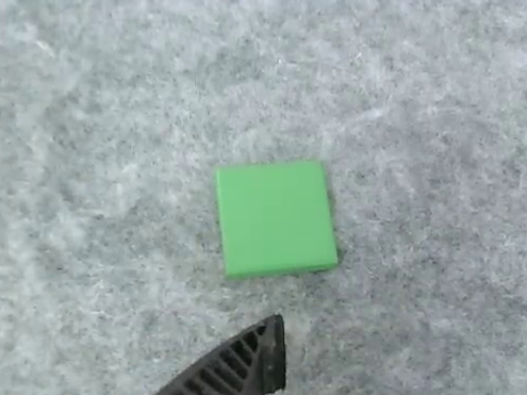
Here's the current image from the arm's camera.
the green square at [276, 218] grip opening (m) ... 0.037
